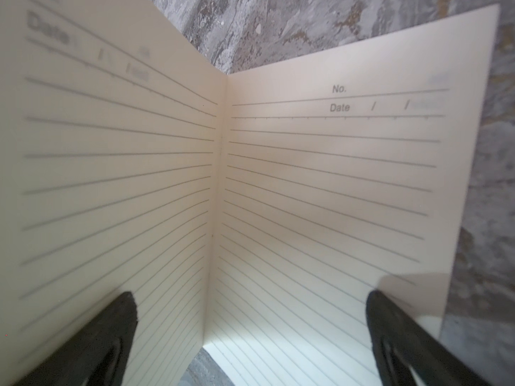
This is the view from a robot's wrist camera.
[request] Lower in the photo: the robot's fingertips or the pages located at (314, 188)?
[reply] the robot's fingertips
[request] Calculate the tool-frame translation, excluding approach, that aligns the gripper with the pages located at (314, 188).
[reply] right: 1.1 inches, up: 1.1 inches
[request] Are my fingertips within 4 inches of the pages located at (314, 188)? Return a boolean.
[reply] true
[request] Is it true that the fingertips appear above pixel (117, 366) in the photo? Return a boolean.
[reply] true
